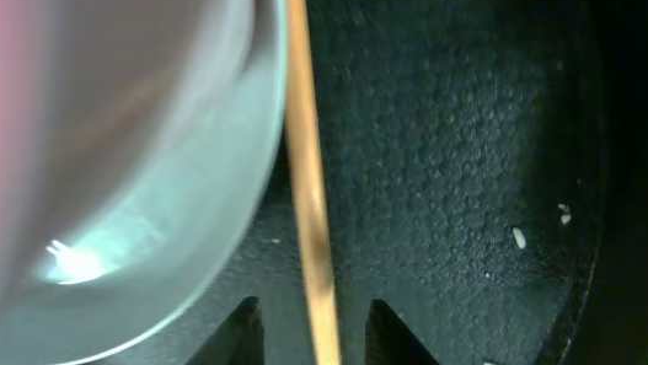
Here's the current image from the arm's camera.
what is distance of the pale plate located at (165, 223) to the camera 11.1 centimetres.
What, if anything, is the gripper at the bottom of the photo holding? Nothing; its tips are open
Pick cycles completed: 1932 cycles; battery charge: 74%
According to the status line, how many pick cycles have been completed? 1932 cycles
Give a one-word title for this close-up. Chopstick
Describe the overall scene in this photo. A thin, light-brown wooden stick lies on a dark, textured surface with a few small pale specks on it. A pale, shiny, curved dish-like object fills much of the left side, with a blurry pinkish shape at the far left. Two dark gripper tips show at the bottom edge.
